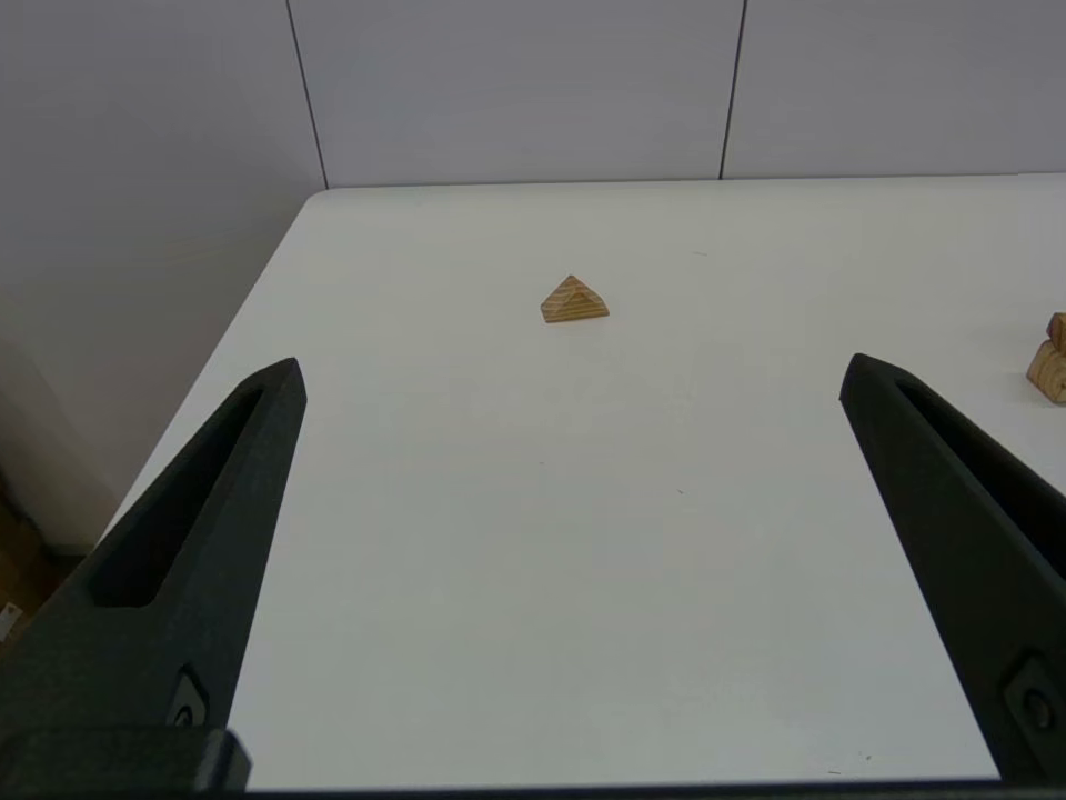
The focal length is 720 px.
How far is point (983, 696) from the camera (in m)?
0.09
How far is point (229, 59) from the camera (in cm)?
66.1
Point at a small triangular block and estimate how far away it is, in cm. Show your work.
Pixel: (572, 303)
Endpoints: (543, 301), (597, 294)
Span in the image = sqrt((597 - 543)**2 + (301 - 294)**2) = 54 px
Physical span ~ 4.1 cm
Distance = focal length * physical span / span in the image = 720 * 4.1 / 54 = 54.7 cm
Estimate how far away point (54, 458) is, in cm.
108.4
